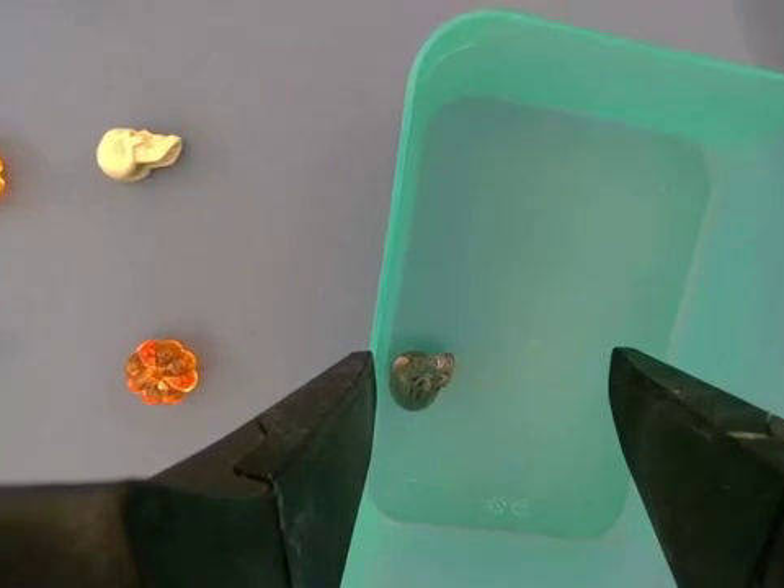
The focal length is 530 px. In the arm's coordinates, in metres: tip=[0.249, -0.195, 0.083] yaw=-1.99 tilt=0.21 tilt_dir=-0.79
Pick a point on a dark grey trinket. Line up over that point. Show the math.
Dark grey trinket: at (420, 379)
Spot straight below the gripper: (449, 304)
Error right in the image ≈ -0.011 m
Error up in the image ≈ -0.027 m
Image right, in the arm's axes = (cos(yaw), sin(yaw)) = (cos(-1.99), sin(-1.99)) = (-0.407, -0.913)
Image up, in the arm's axes = (-sin(yaw), cos(yaw)) = (0.913, -0.407)
Move = error right · image right + error up · image up = -0.011 · (-0.407, -0.913) + (-0.027) · (0.913, -0.407) = (-0.020, 0.021) m
New position = tip + move = (0.249, -0.195) + (-0.020, 0.021) = (0.229, -0.174) m
Distance to move = √((-0.020)² + 0.021²) = 0.029 m
Lined up already (within 0.02 m)? 0.029 ≥ 0.02, so no
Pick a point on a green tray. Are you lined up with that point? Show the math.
Green tray: at (606, 213)
Spot straight below the gripper: (449, 304)
Error right in the image ≈ 0.057 m
Error up in the image ≈ 0.033 m
Image right, in the arm's axes = (cos(yaw), sin(yaw)) = (cos(-1.99), sin(-1.99)) = (-0.407, -0.913)
Image up, in the arm's axes = (-sin(yaw), cos(yaw)) = (0.913, -0.407)
Move = error right · image right + error up · image up = 0.057 · (-0.407, -0.913) + 0.033 · (0.913, -0.407) = (0.007, -0.065) m
New position = tip + move = (0.249, -0.195) + (0.007, -0.065) = (0.256, -0.260) m
Distance to move = √(0.007² + (-0.065)²) = 0.065 m
Lined up (within 0.02 m)? 0.065 ≥ 0.02, so no
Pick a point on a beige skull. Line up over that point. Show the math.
Beige skull: at (139, 154)
Spot straight below the gripper: (449, 304)
Error right in the image ≈ -0.098 m
Error up in the image ≈ 0.051 m
Image right, in the arm's axes = (cos(yaw), sin(yaw)) = (cos(-1.99), sin(-1.99)) = (-0.407, -0.913)
Image up, in the arm's axes = (-sin(yaw), cos(yaw)) = (0.913, -0.407)
Move = error right · image right + error up · image up = -0.098 · (-0.407, -0.913) + 0.051 · (0.913, -0.407) = (0.086, 0.069) m
New position = tip + move = (0.249, -0.195) + (0.086, 0.069) = (0.335, -0.126) m
Distance to move = √(0.086² + 0.069²) = 0.110 m
Lined up already (within 0.02 m)? 0.110 ≥ 0.02, so no
